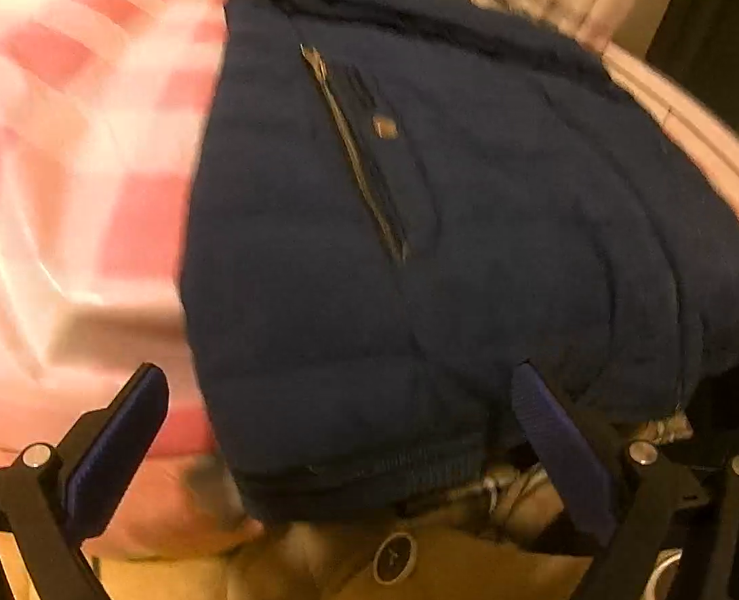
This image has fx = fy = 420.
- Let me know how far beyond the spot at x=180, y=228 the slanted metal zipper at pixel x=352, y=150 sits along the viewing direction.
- 3.6cm
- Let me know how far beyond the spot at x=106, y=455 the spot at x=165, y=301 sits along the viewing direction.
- 3.6cm
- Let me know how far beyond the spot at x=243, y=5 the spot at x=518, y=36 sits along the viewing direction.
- 9.6cm
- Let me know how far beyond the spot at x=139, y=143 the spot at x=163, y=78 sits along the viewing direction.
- 4.0cm
